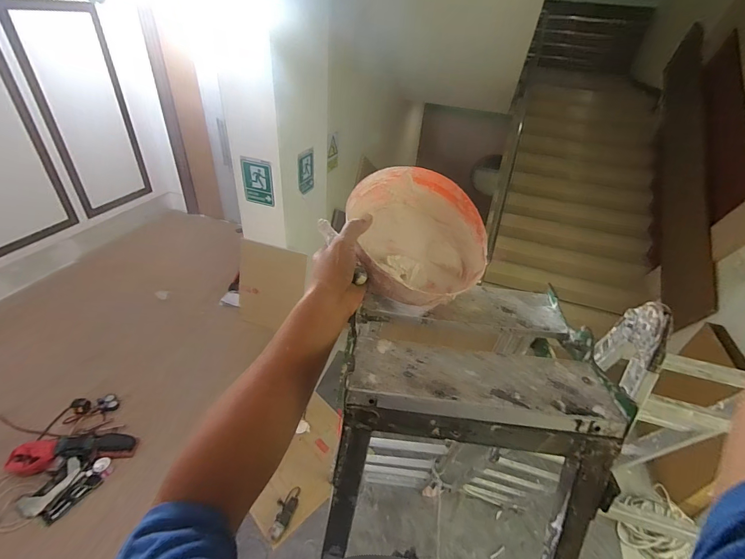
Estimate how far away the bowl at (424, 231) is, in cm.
52.5
